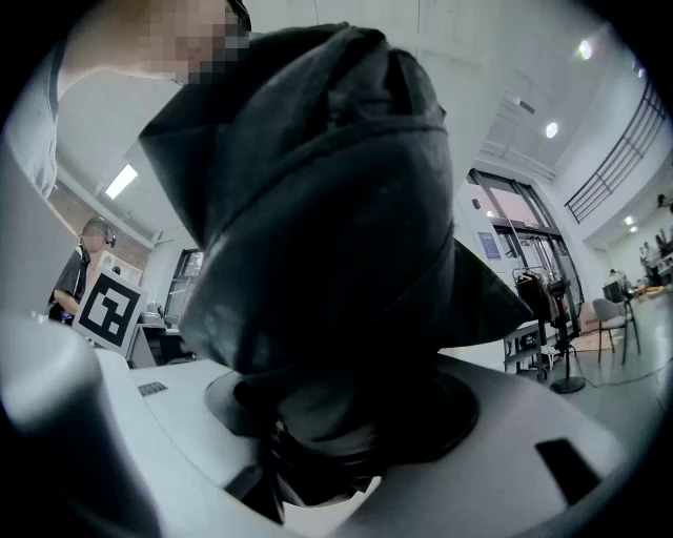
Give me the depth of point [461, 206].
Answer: Approximately 2.11 m
